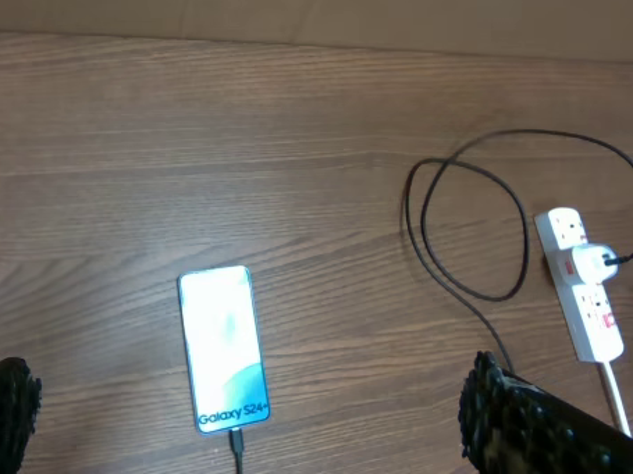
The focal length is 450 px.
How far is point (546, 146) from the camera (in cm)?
69.5
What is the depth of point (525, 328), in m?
0.595
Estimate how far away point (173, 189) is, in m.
0.499
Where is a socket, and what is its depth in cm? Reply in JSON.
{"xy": [583, 299], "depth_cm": 60.3}
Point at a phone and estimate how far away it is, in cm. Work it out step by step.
Location: (228, 378)
Edge pixels: (213, 270), (234, 427)
Size in pixels = sqrt((234 - 213)**2 + (427 - 270)**2) = 158 px
Actual size ~ 15.9 cm
Distance from the camera = focal length * actual size / size in pixels = 450 * 15.9 / 158 = 45.3 cm
